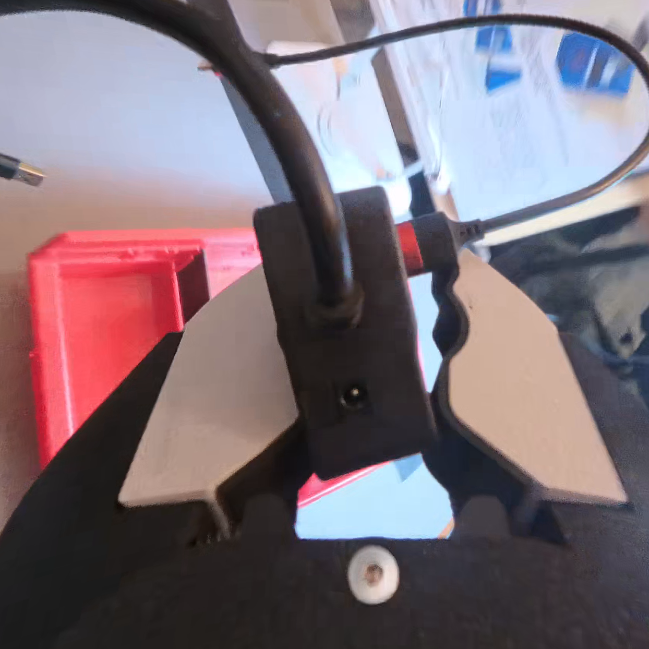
Prompt: What's the camera's distance to the red-collared plug @ column 426, row 239?
A: 0.105 m
B: 0.055 m
Response: A: 0.105 m

Prompt: Is the camera more than 0.2 m away from pixel column 70, row 432?
A: No
B: Yes
Response: B: Yes

Prompt: distance camera the loose USB plug @ column 9, row 169
A: 0.277 m
B: 0.085 m
C: 0.153 m
D: 0.047 m
Response: A: 0.277 m

Prompt: In this picture, how far from the camera is the black hub @ column 361, row 364?
A: 0.040 m
B: 0.069 m
Response: B: 0.069 m

Prompt: Going by depth from the camera, is pixel column 492, row 98 the nearer one relative to pixel column 349, row 485?
A: No
B: Yes
Response: B: Yes

Prompt: For the log: distance between the black hub @ column 361, row 364 and the loose USB plug @ column 9, row 169?
A: 1.152 m
B: 0.305 m
C: 0.593 m
D: 0.157 m
Response: B: 0.305 m

Prompt: Based on this photo, what's the distance between the red-collared plug @ column 426, row 239 and pixel column 570, row 50?
A: 0.165 m
B: 0.316 m
Response: B: 0.316 m

